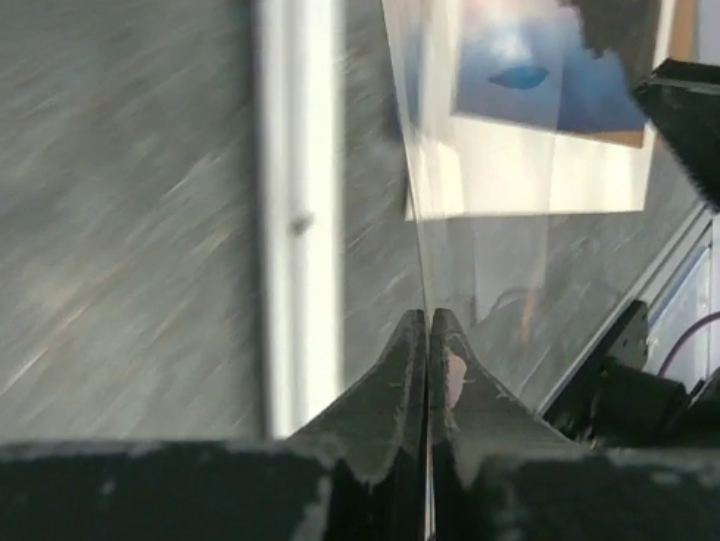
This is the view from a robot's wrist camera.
From the viewpoint, point <639, 68> is farther than point <342, 423> by approximately 366 millimeters.
Behind point <106, 419>, at a greater camera distance, sits point <632, 438>, by 228 millimeters.
Comparing point <77, 419> and point <644, 325>, the more distant object is point <644, 325>.
